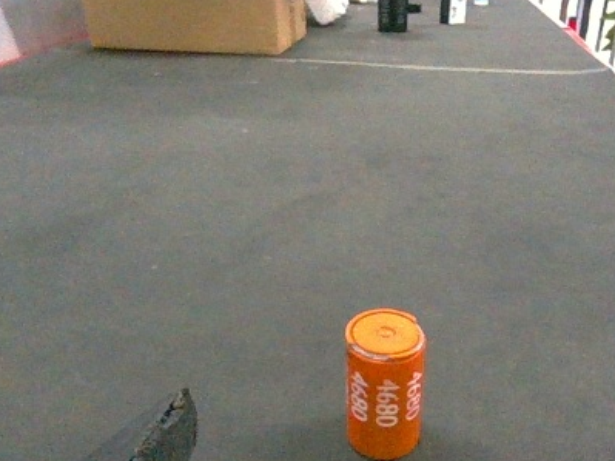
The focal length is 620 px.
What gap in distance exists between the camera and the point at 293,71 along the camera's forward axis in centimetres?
129.6

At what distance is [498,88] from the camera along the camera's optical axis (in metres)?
1.159

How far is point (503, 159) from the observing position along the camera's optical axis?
2.703 feet

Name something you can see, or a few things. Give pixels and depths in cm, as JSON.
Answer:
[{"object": "orange cap", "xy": [383, 384], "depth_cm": 32.9}]

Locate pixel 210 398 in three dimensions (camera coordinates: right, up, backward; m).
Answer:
(-0.065, -0.113, -0.414)

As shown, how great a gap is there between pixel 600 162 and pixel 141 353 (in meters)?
0.655

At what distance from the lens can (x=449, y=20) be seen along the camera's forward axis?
6.190 ft

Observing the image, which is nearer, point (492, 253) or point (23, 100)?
point (492, 253)

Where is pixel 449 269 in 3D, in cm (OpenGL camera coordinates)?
(13.1, -3.6, -56.0)

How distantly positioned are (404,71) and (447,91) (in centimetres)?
17.6

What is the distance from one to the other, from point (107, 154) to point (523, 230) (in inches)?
22.09

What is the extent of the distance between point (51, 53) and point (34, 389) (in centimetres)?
126.5

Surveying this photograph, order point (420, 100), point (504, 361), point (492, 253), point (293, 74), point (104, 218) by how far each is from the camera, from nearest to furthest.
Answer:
1. point (504, 361)
2. point (492, 253)
3. point (104, 218)
4. point (420, 100)
5. point (293, 74)

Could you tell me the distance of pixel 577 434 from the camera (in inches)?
14.37

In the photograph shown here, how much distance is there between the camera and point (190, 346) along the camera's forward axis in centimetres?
46.8

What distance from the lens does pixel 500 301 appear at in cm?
50.7

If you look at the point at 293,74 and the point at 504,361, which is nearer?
the point at 504,361

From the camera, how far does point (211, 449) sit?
372mm
